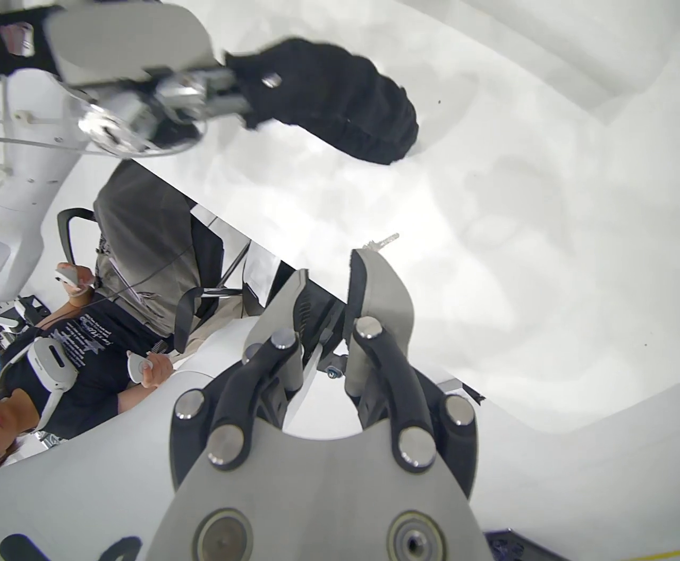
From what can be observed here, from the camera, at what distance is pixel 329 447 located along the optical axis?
0.196ft

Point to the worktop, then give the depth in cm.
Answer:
(532, 211), 26.7 cm

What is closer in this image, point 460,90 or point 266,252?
point 460,90

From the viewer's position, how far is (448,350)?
15.73 inches

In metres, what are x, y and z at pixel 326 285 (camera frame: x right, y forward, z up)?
(-0.010, 0.437, -0.024)

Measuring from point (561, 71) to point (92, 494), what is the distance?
59.6cm

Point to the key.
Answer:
(386,242)

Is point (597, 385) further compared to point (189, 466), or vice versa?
point (597, 385)

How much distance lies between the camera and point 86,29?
80mm

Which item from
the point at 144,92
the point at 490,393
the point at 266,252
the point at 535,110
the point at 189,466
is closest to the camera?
the point at 189,466

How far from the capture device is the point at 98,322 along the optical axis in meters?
0.720

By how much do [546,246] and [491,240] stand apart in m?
0.059

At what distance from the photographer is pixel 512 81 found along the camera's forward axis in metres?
0.222

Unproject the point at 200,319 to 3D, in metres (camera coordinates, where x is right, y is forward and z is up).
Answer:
(-0.509, 0.969, -0.184)

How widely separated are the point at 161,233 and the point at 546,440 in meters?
1.920

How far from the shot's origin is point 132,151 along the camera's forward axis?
94mm

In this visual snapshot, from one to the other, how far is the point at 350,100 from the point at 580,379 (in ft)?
1.525

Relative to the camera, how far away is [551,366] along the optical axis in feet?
1.108

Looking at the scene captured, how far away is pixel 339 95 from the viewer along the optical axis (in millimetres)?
121
